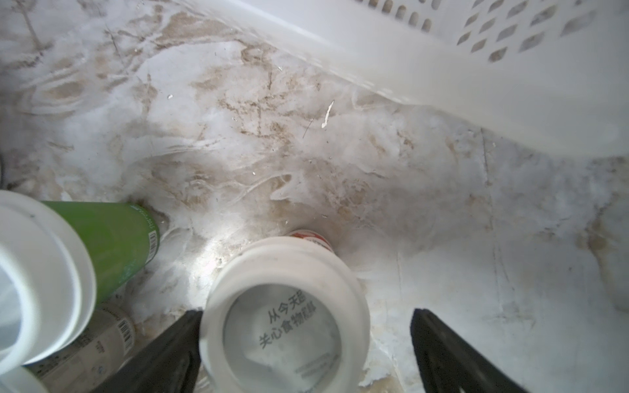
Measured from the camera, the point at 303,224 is 0.162 m away.
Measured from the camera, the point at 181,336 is 0.078 m away.
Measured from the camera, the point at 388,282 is 0.165 m away.
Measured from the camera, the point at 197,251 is 0.163 m away.
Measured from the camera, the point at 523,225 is 0.161 m away.
